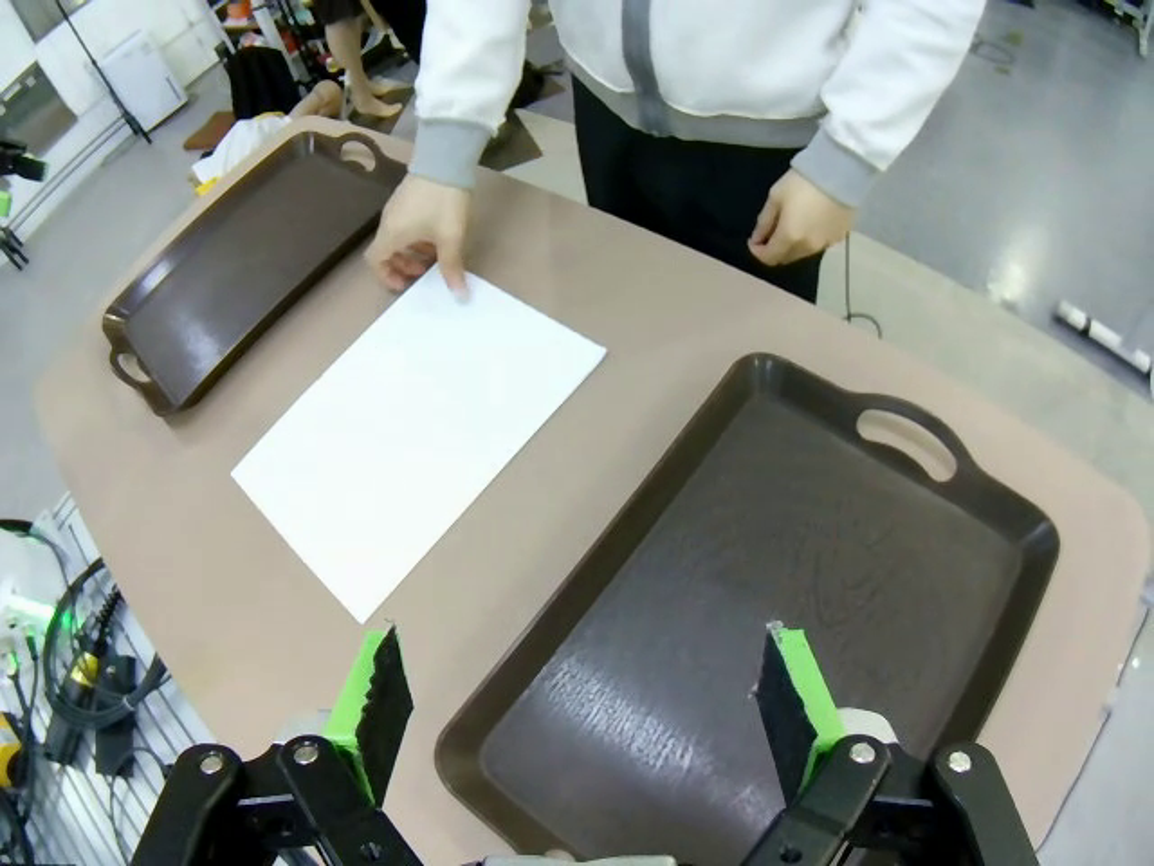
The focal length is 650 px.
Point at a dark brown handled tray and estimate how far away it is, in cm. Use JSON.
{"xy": [610, 738], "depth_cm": 39.5}
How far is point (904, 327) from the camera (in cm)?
154.2
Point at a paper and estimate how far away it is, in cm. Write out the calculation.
Pixel: (406, 428)
Endpoints: (294, 550), (520, 301)
Apparent size = sqrt((520 - 294)**2 + (550 - 301)**2) = 336 px
Real size ~ 29.5 cm
Distance from the camera = focal length * real size / apparent size = 650 * 29.5 / 336 = 57.1 cm
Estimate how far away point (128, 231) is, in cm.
245.4
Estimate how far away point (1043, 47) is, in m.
2.174
